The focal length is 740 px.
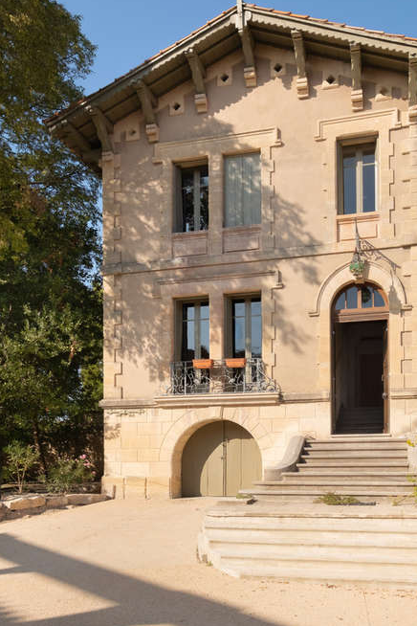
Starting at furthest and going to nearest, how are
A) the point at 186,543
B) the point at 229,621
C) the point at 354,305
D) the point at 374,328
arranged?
the point at 374,328 > the point at 354,305 > the point at 186,543 > the point at 229,621

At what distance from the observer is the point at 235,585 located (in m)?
8.64

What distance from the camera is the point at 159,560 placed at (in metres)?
9.98

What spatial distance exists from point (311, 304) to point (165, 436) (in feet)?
13.6

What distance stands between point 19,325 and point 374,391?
10624mm

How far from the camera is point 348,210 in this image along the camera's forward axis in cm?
1563

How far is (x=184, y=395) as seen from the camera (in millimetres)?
15644

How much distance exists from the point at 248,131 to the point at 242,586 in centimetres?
1038

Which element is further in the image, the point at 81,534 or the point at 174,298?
the point at 174,298

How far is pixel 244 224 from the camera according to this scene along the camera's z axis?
16.2m

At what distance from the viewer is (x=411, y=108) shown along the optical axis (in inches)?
587

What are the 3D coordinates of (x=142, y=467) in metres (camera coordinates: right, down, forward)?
(-1.40, 3.29, 15.88)

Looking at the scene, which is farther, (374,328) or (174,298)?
(374,328)

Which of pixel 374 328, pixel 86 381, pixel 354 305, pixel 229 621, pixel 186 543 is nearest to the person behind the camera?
pixel 229 621

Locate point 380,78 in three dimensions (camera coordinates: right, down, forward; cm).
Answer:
(355, -486, 1532)

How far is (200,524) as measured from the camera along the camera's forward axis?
12302 millimetres

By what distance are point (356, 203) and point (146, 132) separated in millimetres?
5027

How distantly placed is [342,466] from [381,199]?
5.42 m

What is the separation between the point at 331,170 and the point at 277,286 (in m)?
2.65

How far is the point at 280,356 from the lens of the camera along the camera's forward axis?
50.4ft

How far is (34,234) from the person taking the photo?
59.0 feet

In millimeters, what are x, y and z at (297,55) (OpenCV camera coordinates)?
(1866, -5359, 15426)

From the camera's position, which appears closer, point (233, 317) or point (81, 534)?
point (81, 534)
